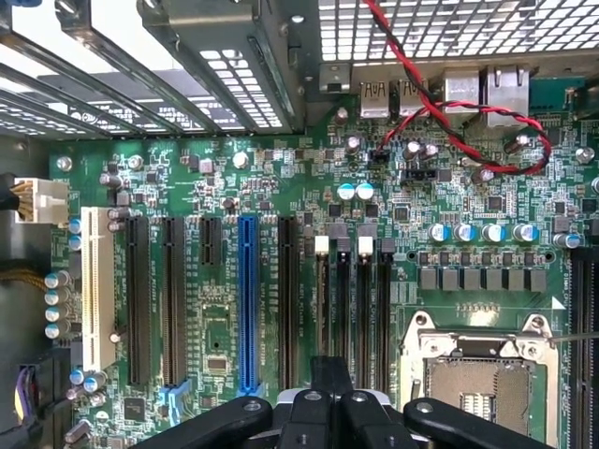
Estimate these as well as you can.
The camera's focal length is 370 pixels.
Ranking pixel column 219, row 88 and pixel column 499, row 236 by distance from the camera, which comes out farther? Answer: pixel column 499, row 236
